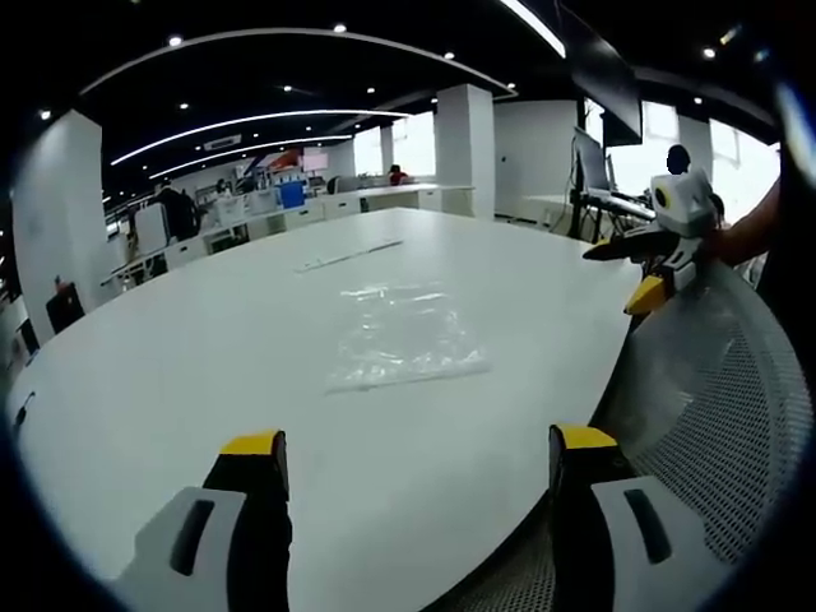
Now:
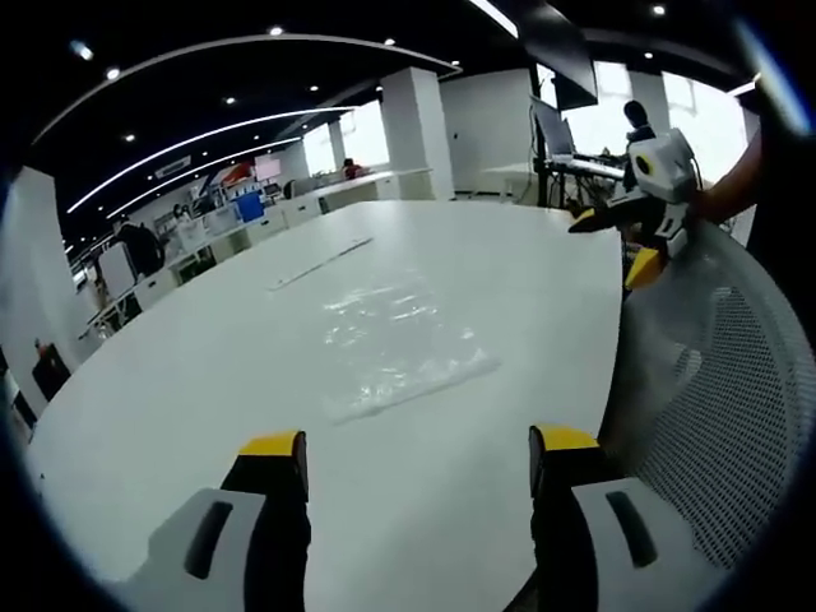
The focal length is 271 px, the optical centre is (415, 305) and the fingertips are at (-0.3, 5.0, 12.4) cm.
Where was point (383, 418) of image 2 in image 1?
[372, 396]
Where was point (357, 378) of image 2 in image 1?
[360, 358]
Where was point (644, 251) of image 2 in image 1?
[649, 279]
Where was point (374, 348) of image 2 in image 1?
[381, 335]
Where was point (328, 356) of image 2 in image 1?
[337, 336]
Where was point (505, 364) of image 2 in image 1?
[498, 368]
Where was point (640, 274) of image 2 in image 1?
[642, 300]
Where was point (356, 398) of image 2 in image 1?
[352, 375]
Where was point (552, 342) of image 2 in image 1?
[550, 356]
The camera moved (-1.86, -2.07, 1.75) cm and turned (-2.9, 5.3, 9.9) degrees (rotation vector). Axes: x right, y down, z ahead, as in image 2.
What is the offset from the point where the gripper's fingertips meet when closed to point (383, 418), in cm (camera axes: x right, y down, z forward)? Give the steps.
Same point in image 1: (372, 396)
Lens distortion: too large to triangulate
Depth ≈ 22.5 cm
Right of the camera ≈ -2.9 cm
Down from the camera ≈ 10.0 cm
From the fingertips = (right, down, depth) - fingertips = (-2.9, 10.0, 22.5) - (-0.3, 5.0, 12.4) = (-2.6, 5.0, 10.1) cm
Would the fingertips close on that exact spot? no
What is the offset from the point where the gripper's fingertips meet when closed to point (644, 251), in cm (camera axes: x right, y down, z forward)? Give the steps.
Same point in image 1: (649, 279)
Lens distortion: too large to triangulate
Depth ≈ 18.2 cm
Right of the camera ≈ 21.4 cm
Down from the camera ≈ -5.1 cm
From the fingertips = (right, down, depth) - fingertips = (21.4, -5.1, 18.2) - (-0.3, 5.0, 12.4) = (21.7, -10.1, 5.8) cm
Would the fingertips close on that exact spot? no
